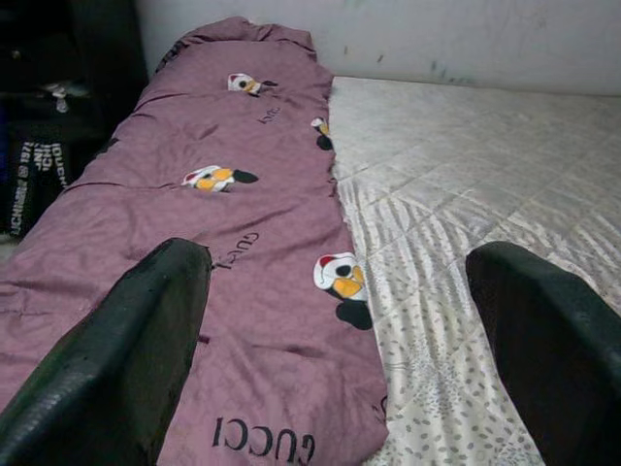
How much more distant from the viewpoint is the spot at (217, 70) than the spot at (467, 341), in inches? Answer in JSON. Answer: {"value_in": 23.2}
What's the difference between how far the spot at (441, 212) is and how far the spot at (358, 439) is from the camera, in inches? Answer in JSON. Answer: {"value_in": 14.5}
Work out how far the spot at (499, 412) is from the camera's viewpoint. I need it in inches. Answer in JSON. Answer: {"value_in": 17.4}
